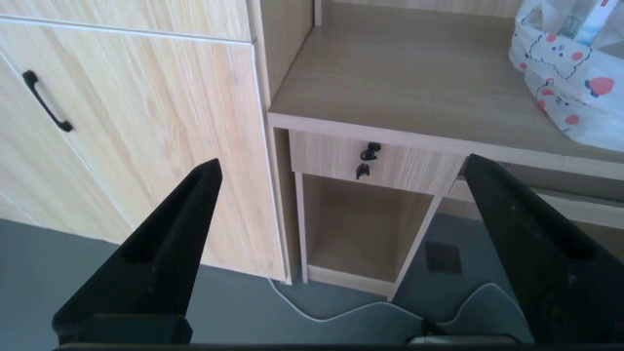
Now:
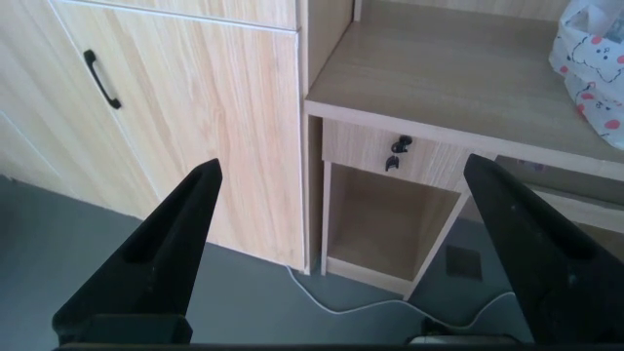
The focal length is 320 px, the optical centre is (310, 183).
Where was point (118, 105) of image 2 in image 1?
[69, 128]
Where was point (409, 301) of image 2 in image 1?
[392, 302]
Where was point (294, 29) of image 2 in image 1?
[249, 41]
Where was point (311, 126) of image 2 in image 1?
[277, 138]
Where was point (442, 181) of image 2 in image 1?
[414, 185]
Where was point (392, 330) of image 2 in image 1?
[378, 332]
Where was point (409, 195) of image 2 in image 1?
[386, 195]
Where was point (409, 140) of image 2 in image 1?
[378, 147]
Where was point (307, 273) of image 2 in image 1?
[289, 283]
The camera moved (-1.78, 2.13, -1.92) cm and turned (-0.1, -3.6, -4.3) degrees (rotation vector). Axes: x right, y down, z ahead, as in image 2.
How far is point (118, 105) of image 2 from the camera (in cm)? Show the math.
In image 1: (69, 128)
Lens distortion: small
Without the rotation = (69, 128) rotated by (0.1, 3.6, 4.3) degrees = (104, 113)
Disparity in x = 104 - 118 = -14 px
Pixels from centre = 104 - 310 = -206 px
Depth = (focal length * move right - pixels from centre * move ahead) / disparity = (320 * (-1.78) - (-206) * (-1.92)) / (-14) = (-569.6 - 395.52) / (-14) = -965.12 / (-14) = 68.9 cm
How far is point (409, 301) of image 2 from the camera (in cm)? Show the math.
In image 1: (392, 302)
Lens distortion: small
Without the rotation = (392, 302) rotated by (0.1, 3.6, 4.3) degrees = (404, 310)
Disparity in y = 310 - 301 = 9 px, too small to triangulate
Depth ~ 104.0 cm
